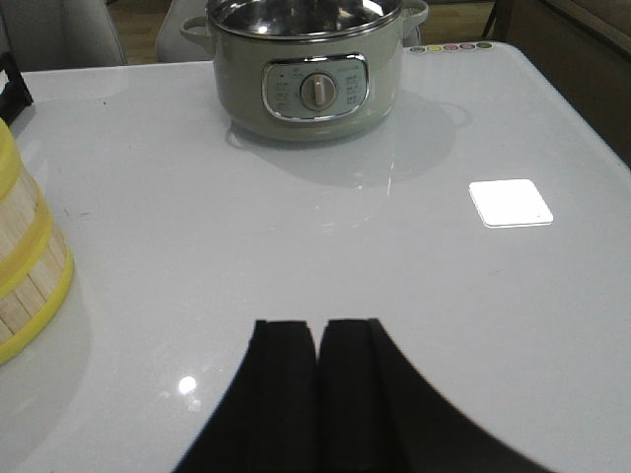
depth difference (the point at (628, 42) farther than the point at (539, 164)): 51.9 centimetres
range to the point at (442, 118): 65.9 centimetres
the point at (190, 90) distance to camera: 75.5 centimetres
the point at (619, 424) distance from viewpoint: 33.8 centimetres
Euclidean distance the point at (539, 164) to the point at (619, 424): 31.7 centimetres
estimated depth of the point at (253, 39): 52.7 centimetres
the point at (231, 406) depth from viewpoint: 8.3 centimetres
